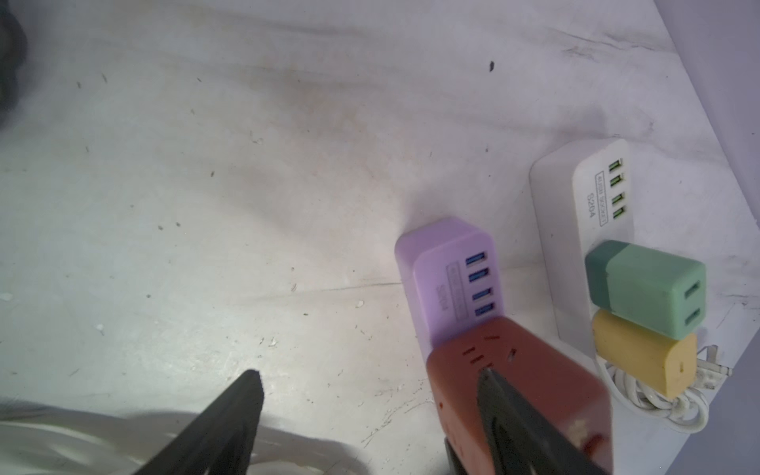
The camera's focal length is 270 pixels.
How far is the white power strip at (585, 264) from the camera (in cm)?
19.9
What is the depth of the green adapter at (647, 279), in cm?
16.2
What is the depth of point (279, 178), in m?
0.136
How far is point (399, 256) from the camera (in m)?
0.158
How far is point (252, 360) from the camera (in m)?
0.151
